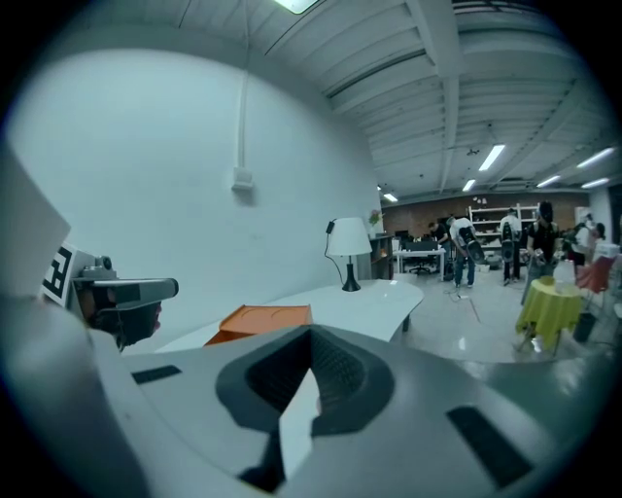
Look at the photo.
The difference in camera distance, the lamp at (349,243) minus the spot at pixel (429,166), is -200.7 centimetres.
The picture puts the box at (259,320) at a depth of 38.8 centimetres.
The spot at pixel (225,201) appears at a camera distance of 54.4 centimetres.
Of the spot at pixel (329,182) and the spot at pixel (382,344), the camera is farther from the spot at pixel (329,182).
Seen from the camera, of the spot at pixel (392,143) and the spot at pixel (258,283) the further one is the spot at pixel (392,143).
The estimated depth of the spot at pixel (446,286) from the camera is 253.9 centimetres.
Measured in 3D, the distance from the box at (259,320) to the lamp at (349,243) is 46.9 centimetres.
